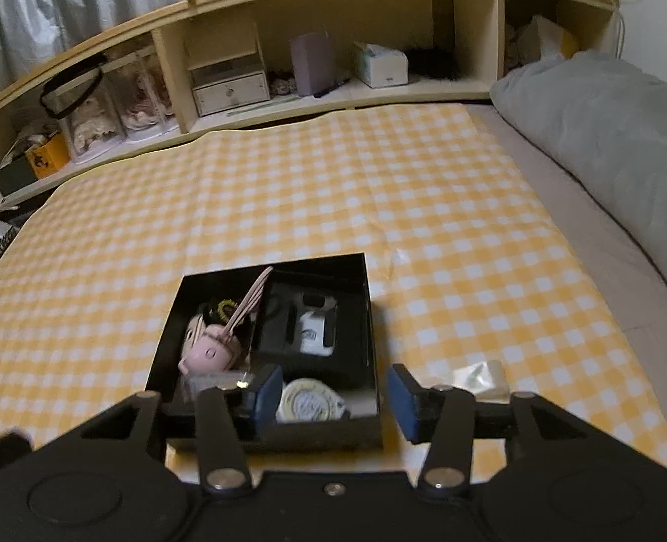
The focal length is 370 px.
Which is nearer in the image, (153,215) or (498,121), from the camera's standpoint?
(153,215)

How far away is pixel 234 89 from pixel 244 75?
0.040 m

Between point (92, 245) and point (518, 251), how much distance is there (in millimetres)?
647

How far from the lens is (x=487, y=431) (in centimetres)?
7.9

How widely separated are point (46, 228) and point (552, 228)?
2.945 feet

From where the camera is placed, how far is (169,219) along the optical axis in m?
0.558

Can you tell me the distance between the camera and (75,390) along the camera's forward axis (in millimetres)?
352

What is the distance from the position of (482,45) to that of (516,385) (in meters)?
0.762

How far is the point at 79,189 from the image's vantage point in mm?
674

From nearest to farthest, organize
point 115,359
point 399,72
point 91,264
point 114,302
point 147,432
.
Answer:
1. point 147,432
2. point 115,359
3. point 114,302
4. point 91,264
5. point 399,72

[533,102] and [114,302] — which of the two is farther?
[533,102]

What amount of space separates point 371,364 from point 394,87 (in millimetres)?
677

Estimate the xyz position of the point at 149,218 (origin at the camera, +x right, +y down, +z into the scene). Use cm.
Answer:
(-30.6, -8.8, 56.5)

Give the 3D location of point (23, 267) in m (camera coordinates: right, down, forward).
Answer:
(-0.577, -0.010, 0.516)

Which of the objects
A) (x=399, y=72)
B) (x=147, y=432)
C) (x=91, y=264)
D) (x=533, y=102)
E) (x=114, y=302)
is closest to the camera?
(x=147, y=432)

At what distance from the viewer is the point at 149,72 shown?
66.8cm

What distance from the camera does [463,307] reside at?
37.8cm

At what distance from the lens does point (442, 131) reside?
24.74 inches

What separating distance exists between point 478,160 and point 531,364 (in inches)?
14.71

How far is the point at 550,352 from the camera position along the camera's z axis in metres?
0.322

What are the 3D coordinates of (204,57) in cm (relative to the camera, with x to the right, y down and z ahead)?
(-28.9, -47.7, 69.8)

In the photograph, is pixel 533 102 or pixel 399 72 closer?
pixel 533 102

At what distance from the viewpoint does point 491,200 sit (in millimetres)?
496
